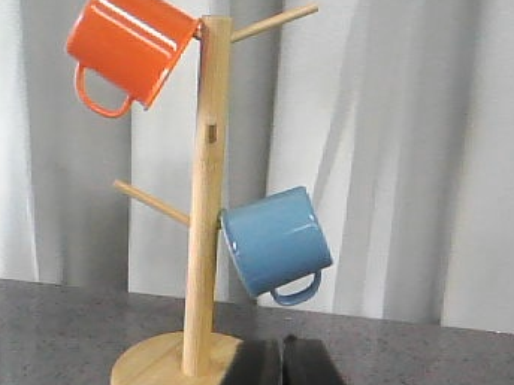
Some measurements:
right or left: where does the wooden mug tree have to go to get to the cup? Right
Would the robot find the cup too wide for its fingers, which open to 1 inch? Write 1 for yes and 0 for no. 1
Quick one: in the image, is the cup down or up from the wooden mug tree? Up
